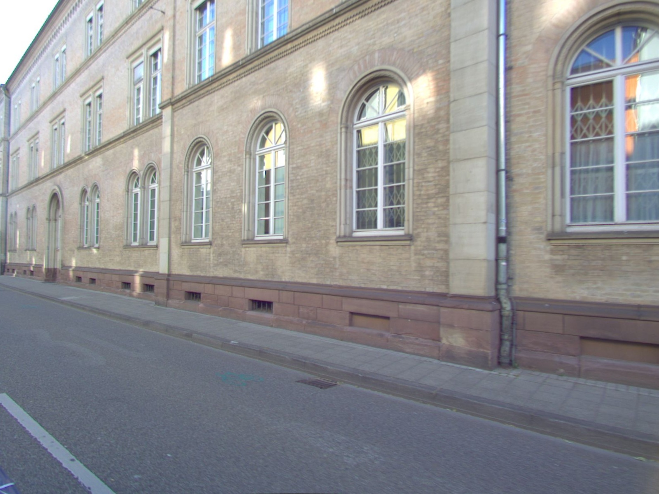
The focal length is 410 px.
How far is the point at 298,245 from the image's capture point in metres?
8.22

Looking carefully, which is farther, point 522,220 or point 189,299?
point 189,299

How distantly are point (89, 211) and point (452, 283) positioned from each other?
16.8 metres

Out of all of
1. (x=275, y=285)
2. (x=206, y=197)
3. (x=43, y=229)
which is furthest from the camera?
(x=43, y=229)

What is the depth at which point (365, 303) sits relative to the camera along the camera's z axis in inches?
276

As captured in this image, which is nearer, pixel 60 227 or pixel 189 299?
pixel 189 299

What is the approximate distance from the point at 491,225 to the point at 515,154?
1.06m

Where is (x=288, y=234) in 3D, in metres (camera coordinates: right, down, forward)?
(-0.87, -0.25, 8.43)

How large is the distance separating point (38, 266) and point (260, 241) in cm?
2092

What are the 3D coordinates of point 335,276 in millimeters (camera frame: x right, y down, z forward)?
(100, 532, 7612)

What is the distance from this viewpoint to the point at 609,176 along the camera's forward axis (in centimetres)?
573

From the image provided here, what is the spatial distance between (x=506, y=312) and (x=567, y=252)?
3.47ft

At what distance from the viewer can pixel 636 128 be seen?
5.66 metres

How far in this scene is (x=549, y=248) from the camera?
570 cm

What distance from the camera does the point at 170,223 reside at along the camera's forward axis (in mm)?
11675

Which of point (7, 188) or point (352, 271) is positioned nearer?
point (352, 271)

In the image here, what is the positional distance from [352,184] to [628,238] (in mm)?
4054

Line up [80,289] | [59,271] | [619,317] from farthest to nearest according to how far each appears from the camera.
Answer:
[59,271]
[80,289]
[619,317]

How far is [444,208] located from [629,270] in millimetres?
2293

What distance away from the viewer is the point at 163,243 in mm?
11899

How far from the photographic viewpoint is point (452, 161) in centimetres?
618

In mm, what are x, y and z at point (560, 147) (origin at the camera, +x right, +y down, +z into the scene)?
(3043, -1282, 5689)

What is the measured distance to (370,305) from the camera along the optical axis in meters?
6.98
